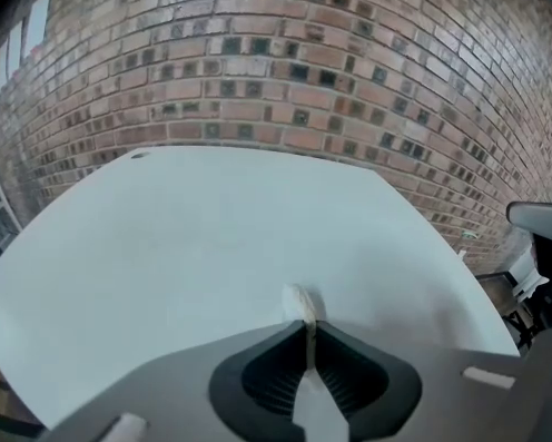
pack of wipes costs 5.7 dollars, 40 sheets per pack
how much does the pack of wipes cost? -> the pack of wipes costs 5.7 dollars.
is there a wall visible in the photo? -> yes, there's a wall in view.
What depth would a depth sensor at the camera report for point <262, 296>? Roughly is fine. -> around 13 cm
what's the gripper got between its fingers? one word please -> tissue
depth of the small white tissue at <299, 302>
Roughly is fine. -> around 11 cm
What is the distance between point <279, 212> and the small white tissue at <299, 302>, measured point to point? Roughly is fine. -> around 14 cm
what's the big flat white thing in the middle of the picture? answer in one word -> table
